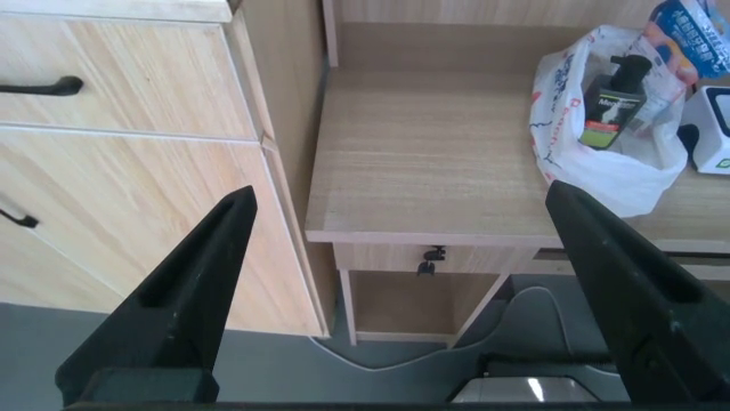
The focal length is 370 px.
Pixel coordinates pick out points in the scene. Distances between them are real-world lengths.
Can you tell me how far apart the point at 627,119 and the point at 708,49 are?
0.111m

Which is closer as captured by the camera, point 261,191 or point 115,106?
point 115,106

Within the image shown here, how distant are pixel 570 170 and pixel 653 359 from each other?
0.398 metres

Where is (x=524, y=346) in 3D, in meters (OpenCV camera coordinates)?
(0.447, 0.359, 1.041)

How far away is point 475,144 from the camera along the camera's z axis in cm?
53.1

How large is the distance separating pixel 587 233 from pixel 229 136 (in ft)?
1.153

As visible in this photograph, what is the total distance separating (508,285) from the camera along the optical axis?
1.139m

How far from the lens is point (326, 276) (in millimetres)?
838

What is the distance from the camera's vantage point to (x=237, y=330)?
108.0 centimetres

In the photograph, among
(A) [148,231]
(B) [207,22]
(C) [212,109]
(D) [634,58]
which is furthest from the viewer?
(A) [148,231]

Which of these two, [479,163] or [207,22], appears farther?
[479,163]

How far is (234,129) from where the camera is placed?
0.377 m

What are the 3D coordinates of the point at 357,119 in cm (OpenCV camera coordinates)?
(-0.5, -14.0, 55.7)

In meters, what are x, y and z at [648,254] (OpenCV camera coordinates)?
(0.071, 0.009, 0.093)

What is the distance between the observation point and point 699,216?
1.534ft

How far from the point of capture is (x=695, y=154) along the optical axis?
1.652 ft

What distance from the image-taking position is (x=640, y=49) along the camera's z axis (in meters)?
0.515

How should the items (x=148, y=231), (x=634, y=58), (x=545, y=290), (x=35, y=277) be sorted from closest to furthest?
(x=634, y=58), (x=148, y=231), (x=35, y=277), (x=545, y=290)

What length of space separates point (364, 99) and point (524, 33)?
345 millimetres

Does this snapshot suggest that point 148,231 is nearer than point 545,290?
Yes

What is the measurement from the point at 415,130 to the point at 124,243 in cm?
49.3

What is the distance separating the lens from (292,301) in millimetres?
777

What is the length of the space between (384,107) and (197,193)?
29.0 cm
